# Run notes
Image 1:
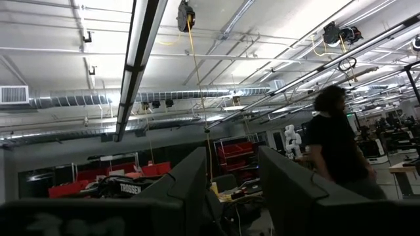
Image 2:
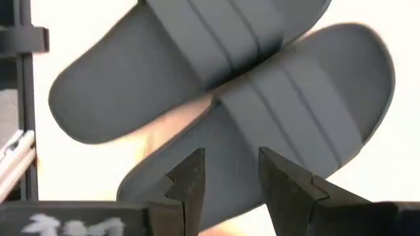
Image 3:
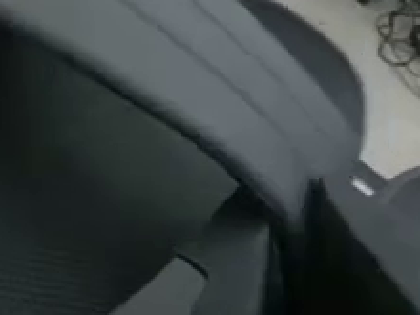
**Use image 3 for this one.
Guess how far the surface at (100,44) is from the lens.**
The depth of the surface at (100,44) is 0.10m.

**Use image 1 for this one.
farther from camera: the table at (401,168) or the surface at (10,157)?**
As for the table at (401,168) and the surface at (10,157), the farther away is the surface at (10,157).

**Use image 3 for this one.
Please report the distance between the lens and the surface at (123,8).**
The distance between the lens and the surface at (123,8) is 0.11m.

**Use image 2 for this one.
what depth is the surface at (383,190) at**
The camera sees the surface at (383,190) at a depth of 0.18m.

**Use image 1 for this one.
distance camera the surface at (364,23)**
The image puts the surface at (364,23) at a depth of 3.69m.

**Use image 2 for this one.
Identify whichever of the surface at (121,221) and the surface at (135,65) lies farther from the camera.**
Between the surface at (121,221) and the surface at (135,65), the object deeper in the scene is the surface at (135,65).

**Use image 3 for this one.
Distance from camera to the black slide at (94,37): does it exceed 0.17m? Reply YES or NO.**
NO

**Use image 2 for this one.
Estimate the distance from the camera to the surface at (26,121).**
The surface at (26,121) lies at roughly 0.23m from the camera.

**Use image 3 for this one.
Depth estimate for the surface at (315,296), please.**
The range from the camera to the surface at (315,296) is 0.10m.

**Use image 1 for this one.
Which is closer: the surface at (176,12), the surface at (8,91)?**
Of the surface at (176,12) and the surface at (8,91), the one in front from the camera's view is the surface at (176,12).

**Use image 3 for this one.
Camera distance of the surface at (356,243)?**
The estimated depth of the surface at (356,243) from the camera is 0.08m.

